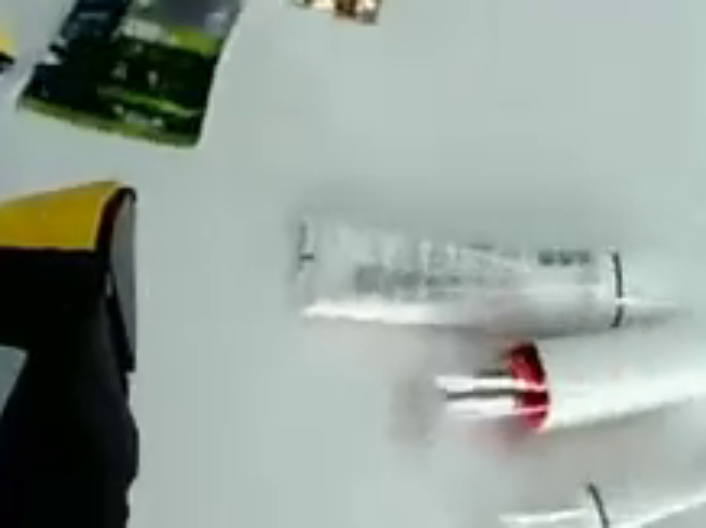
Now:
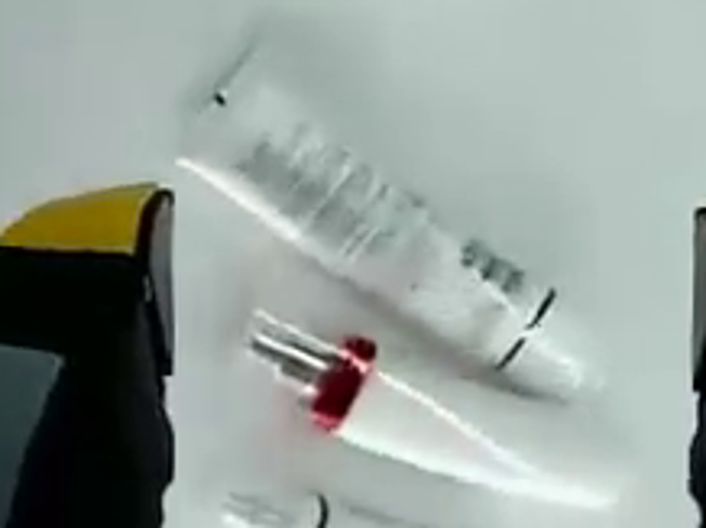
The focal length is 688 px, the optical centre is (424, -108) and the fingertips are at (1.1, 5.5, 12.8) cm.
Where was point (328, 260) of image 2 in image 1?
[451, 318]
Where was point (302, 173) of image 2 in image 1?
[398, 270]
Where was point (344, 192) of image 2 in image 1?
[434, 268]
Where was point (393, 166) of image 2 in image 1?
[454, 237]
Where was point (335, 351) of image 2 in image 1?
[506, 359]
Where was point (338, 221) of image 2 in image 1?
[442, 287]
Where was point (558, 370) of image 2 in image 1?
[659, 298]
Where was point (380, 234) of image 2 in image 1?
[475, 282]
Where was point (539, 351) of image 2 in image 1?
[635, 294]
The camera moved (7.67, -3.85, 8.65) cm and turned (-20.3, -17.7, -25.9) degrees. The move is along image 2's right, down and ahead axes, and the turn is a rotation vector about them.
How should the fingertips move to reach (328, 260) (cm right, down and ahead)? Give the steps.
Match in image 1: (451, 318)
Lens distortion: large, but it mostly cancels out here
With the camera's turn undone = (451, 318) rotated by (20.3, 17.7, 25.9) degrees = (528, 60)
Shift in x = 528 - 328 = 200 px
Pixels from centre = 528 - 424 = 104 px
Depth = (focal length * move right - pixels from centre * move ahead) / shift = (688 * 7.67 - 104 * 8.65) / 200 = (5276.96 - 899.6) / 200 = 4377.36 / 200 = 21.9 cm
Right of the camera: about -3.4 cm
Down from the camera: about 13.2 cm
From the fingertips = (right, down, depth) - fingertips = (-3.4, 13.2, 21.9) - (1.1, 5.5, 12.8) = (-4.5, 7.7, 9.1) cm
Would the fingertips close on that exact spot? no
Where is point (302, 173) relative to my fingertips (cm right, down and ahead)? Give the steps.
Match in image 1: (398, 270)
Lens distortion: too large to triangulate
Depth by eye: about 24.6 cm
Right of the camera: about -4.7 cm
Down from the camera: about 10.8 cm
From the fingertips = (right, down, depth) - fingertips = (-4.7, 10.8, 24.6) - (1.1, 5.5, 12.8) = (-5.8, 5.3, 11.8) cm
Would the fingertips close on that exact spot? no
